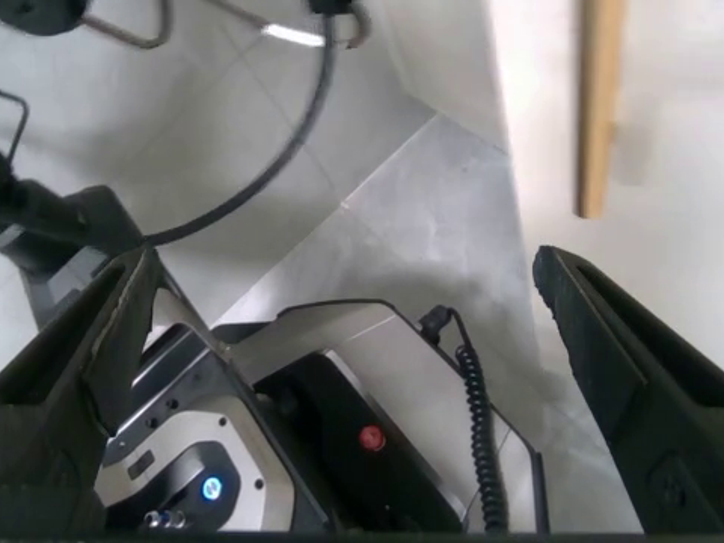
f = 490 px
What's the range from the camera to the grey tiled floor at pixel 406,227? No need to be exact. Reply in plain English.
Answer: It's 89 cm away.
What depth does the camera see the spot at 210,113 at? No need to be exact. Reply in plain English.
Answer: The camera is 69 cm from the spot at 210,113.
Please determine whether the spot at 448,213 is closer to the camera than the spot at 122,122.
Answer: no
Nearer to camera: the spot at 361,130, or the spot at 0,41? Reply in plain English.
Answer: The spot at 0,41 is closer to the camera.
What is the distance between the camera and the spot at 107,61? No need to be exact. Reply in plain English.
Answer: Looks like 57 cm.
